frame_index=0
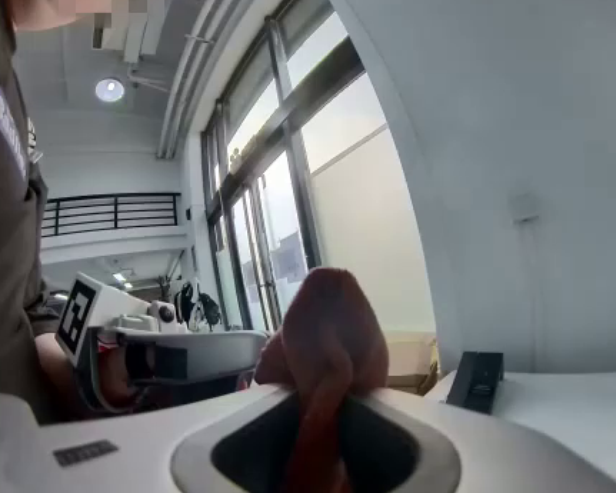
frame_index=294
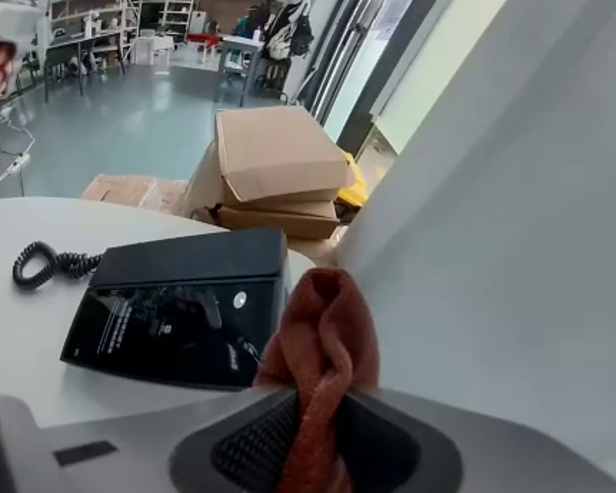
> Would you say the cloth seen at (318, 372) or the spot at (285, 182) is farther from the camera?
The spot at (285, 182)
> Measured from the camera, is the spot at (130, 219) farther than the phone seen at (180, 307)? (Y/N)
Y
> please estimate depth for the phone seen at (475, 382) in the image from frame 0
0.39 m
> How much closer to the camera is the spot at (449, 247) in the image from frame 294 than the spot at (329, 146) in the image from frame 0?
1.43 m
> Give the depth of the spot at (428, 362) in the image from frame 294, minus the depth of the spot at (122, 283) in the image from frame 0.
-4.05 m
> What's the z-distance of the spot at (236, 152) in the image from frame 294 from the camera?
0.33 m
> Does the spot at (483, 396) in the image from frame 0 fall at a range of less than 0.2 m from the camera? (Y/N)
N
